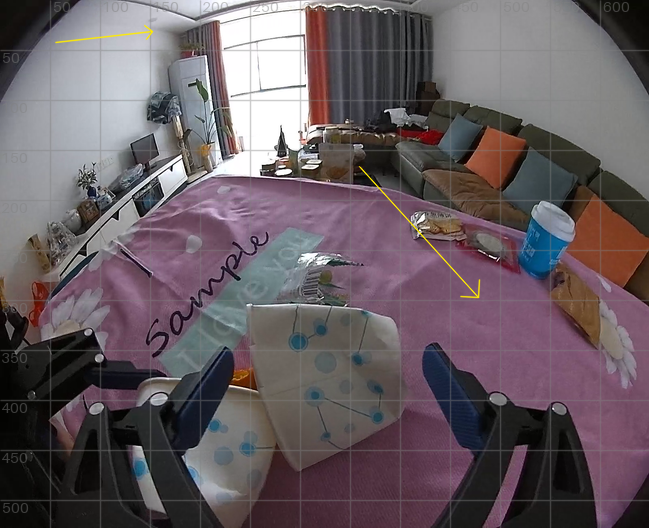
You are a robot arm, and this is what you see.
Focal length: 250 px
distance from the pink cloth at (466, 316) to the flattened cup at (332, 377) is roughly 13.0 cm
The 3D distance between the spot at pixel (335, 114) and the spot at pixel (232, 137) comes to 157.4 cm.
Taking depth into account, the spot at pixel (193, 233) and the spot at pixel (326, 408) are 27.2 cm apart.
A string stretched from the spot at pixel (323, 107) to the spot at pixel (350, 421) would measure 383.5 cm.
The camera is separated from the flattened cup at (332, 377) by 11.5 cm.
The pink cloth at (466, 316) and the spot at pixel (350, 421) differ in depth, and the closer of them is the spot at pixel (350, 421).
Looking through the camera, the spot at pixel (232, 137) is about 310.0 cm away.
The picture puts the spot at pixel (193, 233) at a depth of 28.2 cm.
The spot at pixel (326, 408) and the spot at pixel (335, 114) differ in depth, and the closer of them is the spot at pixel (326, 408).
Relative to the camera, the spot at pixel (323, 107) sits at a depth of 295.9 cm.
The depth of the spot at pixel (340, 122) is 312.9 cm.
